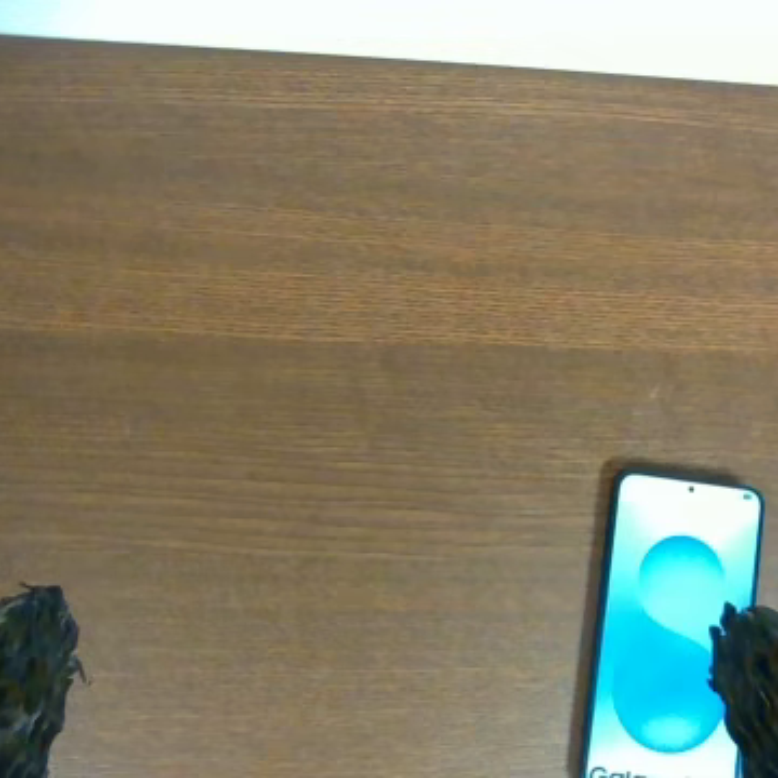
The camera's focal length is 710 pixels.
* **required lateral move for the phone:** Right.
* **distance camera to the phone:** 34 cm.
